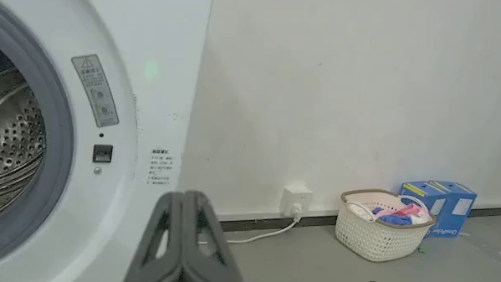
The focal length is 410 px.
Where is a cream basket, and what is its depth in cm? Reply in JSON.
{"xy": [384, 242], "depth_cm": 127.7}
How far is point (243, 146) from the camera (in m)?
1.204
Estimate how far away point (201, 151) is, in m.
1.153
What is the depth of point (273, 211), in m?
1.370
